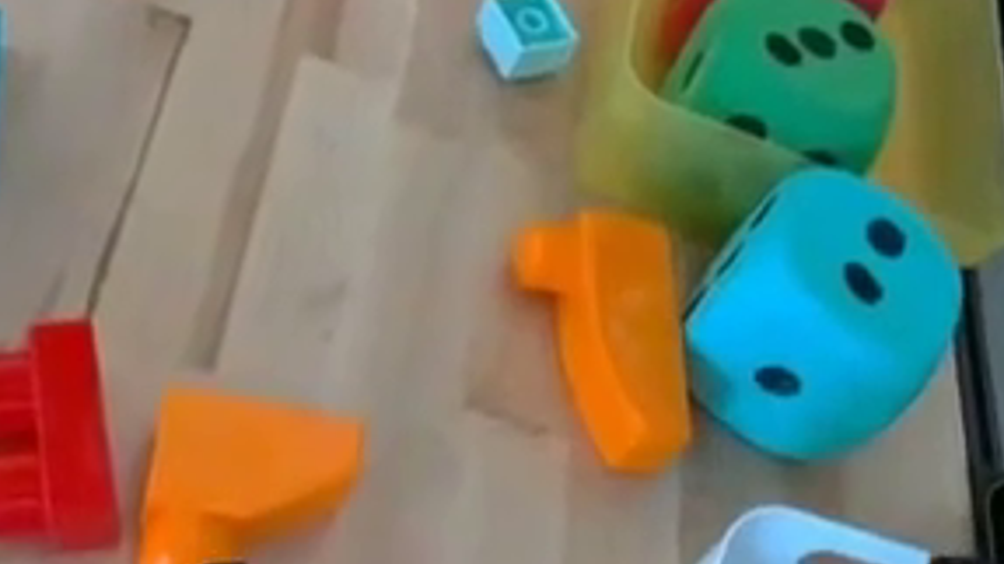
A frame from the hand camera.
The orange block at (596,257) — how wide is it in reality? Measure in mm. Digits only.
46
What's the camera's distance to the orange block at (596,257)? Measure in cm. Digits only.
42.8
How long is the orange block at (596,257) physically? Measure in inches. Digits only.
3.9
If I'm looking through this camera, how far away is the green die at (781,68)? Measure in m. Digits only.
0.438
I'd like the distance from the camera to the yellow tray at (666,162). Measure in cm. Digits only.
45.4
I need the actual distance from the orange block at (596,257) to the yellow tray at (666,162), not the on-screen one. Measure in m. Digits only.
0.057
